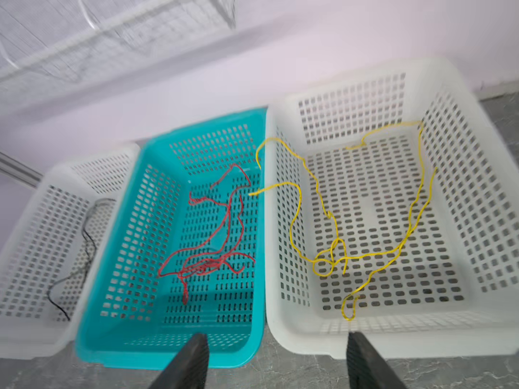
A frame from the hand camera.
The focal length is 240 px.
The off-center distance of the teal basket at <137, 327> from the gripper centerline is 21.1 centimeters left.
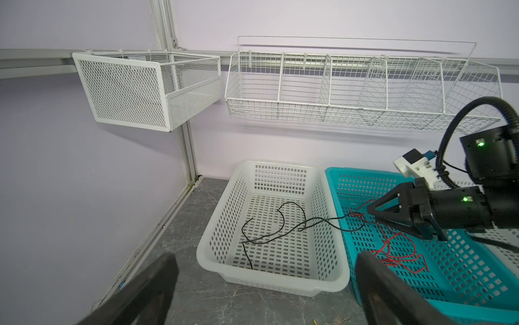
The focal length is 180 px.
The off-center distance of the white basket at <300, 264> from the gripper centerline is 8.7 centimeters right.
